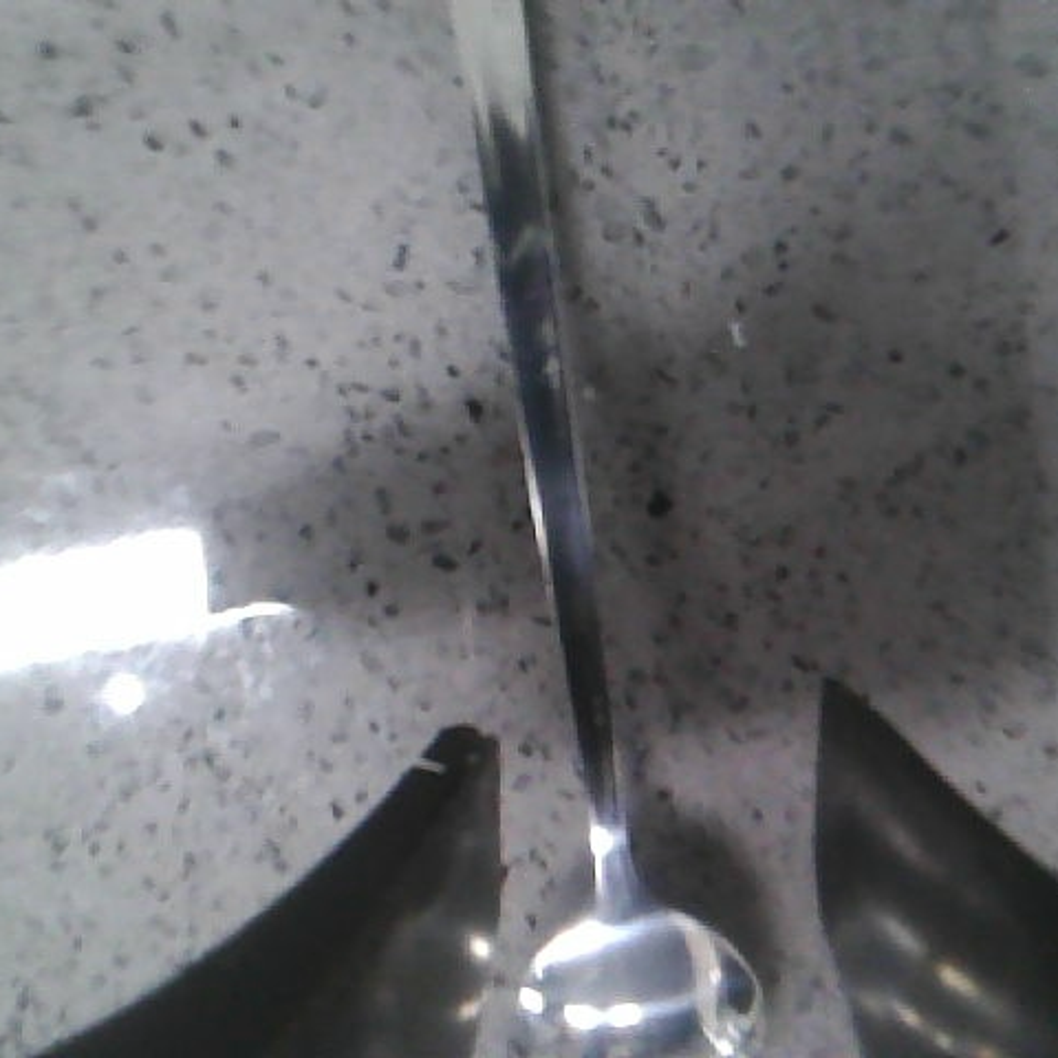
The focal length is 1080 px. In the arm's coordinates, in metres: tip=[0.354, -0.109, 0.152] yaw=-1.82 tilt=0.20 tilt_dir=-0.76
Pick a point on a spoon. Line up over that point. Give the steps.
Spoon: pixel (638, 979)
Where the gripper would land: (642, 687)
Offset right in the image ≈ -0.002 m
Offset up in the image ≈ -0.046 m
Image right, in the arm's axes = (cos(yaw), sin(yaw)) = (cos(-1.82), sin(-1.82)) = (-0.247, -0.969)
Image up, in the arm's axes = (-sin(yaw), cos(yaw)) = (0.969, -0.247)
Move = offset right × image right + offset up × image up = -0.002 × (-0.247, -0.969) + (-0.046) × (0.969, -0.247) = (-0.044, 0.013) m
Target = tip + move = (0.354, -0.109) + (-0.044, 0.013) = (0.310, -0.096) m
Distance to move = √((-0.044)² + 0.013²) = 0.046 m
Lined up before the move (within 0.02 m)? 0.046 ≥ 0.02, so no
